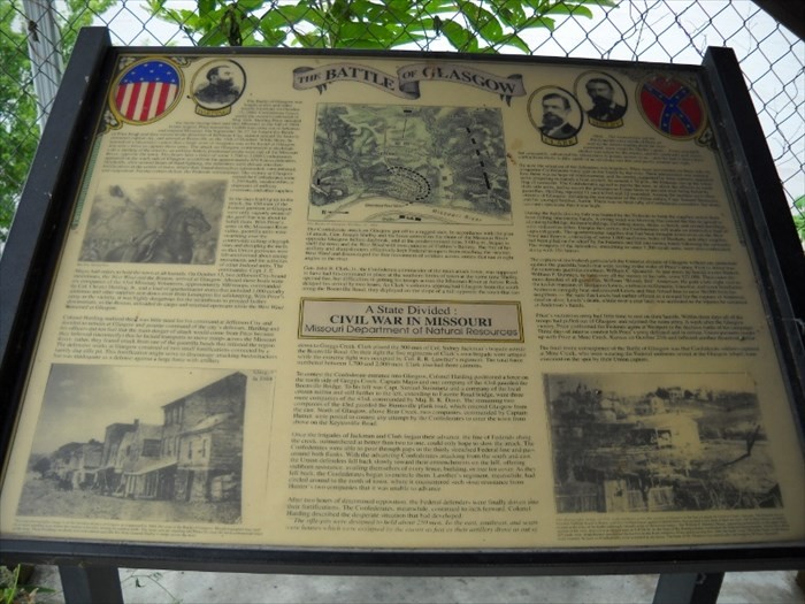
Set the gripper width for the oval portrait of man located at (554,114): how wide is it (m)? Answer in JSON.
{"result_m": 0.07}
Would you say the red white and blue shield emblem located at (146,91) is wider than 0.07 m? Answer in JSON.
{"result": true}
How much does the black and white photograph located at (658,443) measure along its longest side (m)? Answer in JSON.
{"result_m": 0.27}
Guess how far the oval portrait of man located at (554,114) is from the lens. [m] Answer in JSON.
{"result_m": 1.67}
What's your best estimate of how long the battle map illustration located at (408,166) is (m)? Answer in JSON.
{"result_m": 0.27}
